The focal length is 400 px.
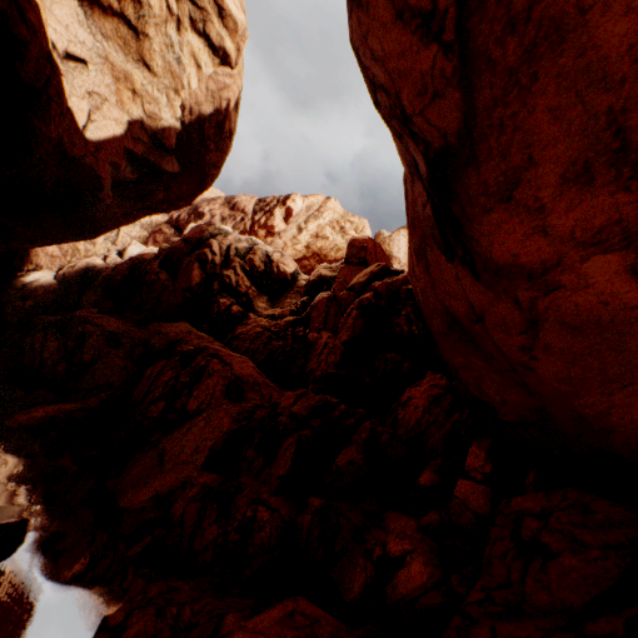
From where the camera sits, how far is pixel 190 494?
49.5 feet

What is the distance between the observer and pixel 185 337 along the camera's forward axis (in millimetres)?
28061

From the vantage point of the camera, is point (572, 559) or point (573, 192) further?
point (572, 559)

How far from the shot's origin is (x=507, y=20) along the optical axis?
4.36m

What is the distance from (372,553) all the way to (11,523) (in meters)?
11.4

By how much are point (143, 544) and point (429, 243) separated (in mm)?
13743

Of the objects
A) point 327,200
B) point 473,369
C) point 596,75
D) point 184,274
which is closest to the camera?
point 596,75

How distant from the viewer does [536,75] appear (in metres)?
4.53

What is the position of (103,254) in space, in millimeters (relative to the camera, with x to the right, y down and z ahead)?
(-20517, -6069, 39672)

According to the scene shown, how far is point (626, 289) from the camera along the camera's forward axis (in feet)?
18.8

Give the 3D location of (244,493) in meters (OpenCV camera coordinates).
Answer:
(-2.56, 6.09, 13.85)

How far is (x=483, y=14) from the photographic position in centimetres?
446

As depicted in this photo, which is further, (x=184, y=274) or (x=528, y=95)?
(x=184, y=274)

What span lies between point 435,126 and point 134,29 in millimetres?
16518

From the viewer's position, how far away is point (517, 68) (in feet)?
15.1

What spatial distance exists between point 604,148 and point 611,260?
1.74 meters

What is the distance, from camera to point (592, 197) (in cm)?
514

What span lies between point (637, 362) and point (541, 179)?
11.4ft

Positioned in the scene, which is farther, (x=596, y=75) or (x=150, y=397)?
(x=150, y=397)

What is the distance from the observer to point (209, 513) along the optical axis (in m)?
13.5

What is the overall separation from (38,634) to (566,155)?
1447 centimetres

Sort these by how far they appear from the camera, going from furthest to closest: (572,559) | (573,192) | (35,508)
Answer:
(35,508)
(572,559)
(573,192)

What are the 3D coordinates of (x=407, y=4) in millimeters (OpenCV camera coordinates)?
(1113, -3913, 5098)
